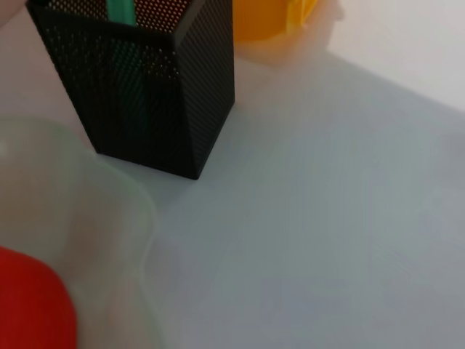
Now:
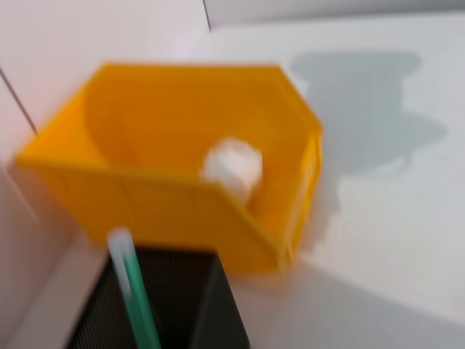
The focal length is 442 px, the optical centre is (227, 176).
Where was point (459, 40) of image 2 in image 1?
out of view
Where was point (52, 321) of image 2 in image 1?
[22, 89]
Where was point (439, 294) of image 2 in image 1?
[449, 116]
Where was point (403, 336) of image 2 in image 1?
[403, 147]
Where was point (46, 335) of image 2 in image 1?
[14, 100]
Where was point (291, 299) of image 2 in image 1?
[290, 103]
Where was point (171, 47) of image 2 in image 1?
out of view
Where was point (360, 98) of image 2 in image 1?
out of view
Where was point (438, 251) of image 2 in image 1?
[455, 77]
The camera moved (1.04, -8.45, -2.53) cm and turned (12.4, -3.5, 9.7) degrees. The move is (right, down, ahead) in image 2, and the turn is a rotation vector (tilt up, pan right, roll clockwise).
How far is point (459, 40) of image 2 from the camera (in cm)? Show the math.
In image 1: out of view, so can't triangulate
Depth by eye ≈ 51.4 cm
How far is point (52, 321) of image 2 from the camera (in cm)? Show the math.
In image 1: (22, 89)
Lens distortion: small
With the camera's turn undone = (22, 89) rotated by (-12.4, 3.5, -9.7) degrees = (53, 218)
Disparity in y = 218 − 321 = -103 px
Pixels from centre = 218 − 176 = 42 px
Depth = (focal length × move down − pixels from centre × move ahead) / disparity = (442 × (-8.45) − 42 × (-2.53)) / (-103) = (-3734.9 − (-106.26)) / (-103) = -3628.64 / (-103) = 35.2 cm
